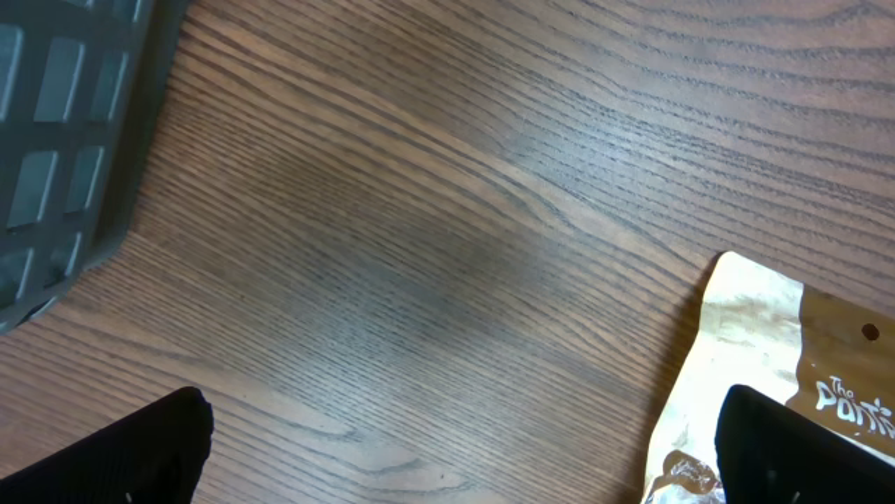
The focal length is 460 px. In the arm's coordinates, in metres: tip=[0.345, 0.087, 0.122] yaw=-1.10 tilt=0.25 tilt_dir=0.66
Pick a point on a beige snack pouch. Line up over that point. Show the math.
Beige snack pouch: at (790, 342)
Going straight down, the gripper lands at: (461, 267)
Error right in the image ≈ 0.164 m
Error up in the image ≈ -0.035 m
Image right, in the arm's axes = (cos(yaw), sin(yaw)) = (cos(-1.10), sin(-1.10)) = (0.454, -0.891)
Image up, in the arm's axes = (-sin(yaw), cos(yaw)) = (0.891, 0.454)
Move = error right * image right + error up * image up = 0.164 * (0.454, -0.891) + (-0.035) * (0.891, 0.454) = (0.043, -0.162) m
Target = tip + move = (0.345, 0.087) + (0.043, -0.162) = (0.388, -0.075) m
Distance to move = sqrt(0.043^2 + (-0.162)^2) = 0.168 m
Lined up to begin with (within 0.02 m)? 0.168 >= 0.02, so no
